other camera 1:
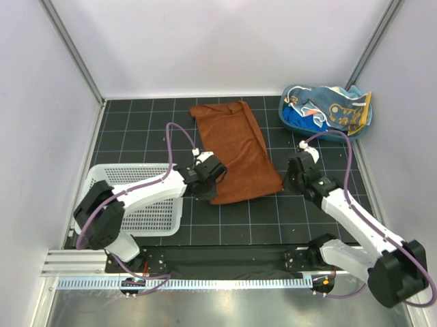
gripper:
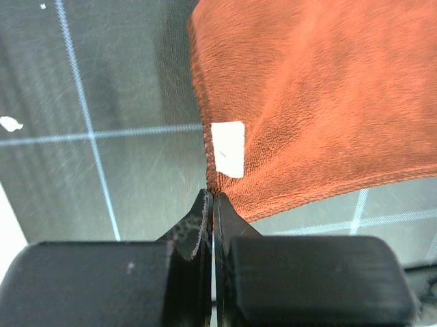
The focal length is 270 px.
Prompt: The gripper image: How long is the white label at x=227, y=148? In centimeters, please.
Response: 3.2

